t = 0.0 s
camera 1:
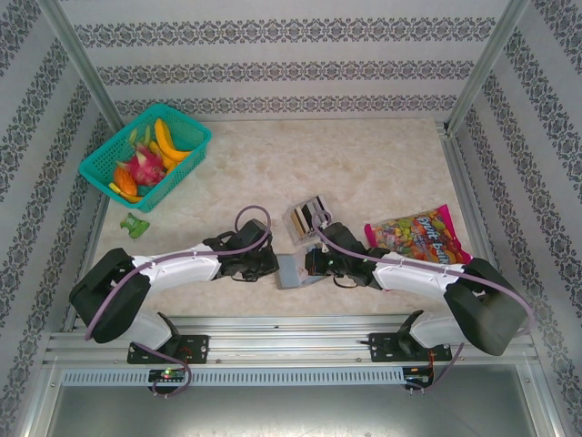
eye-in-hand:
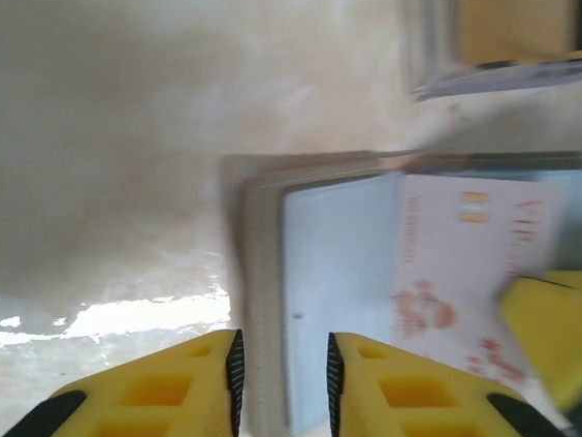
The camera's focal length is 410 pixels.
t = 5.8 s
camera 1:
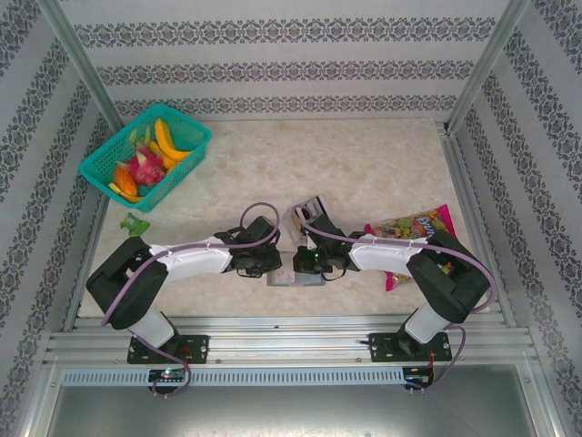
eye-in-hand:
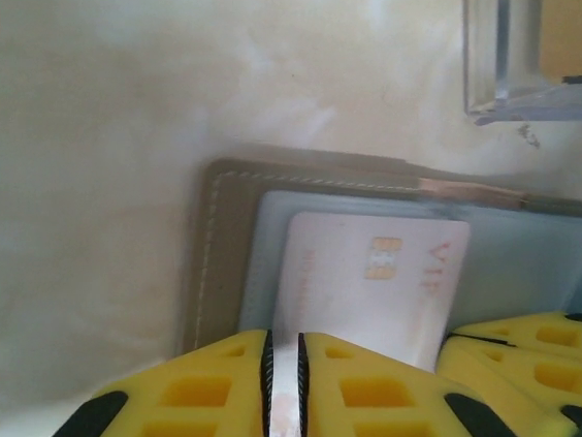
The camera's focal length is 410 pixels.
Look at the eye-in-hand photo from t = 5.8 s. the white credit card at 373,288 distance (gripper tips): 3.0 centimetres
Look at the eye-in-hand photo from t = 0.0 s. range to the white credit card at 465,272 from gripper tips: 9.5 centimetres
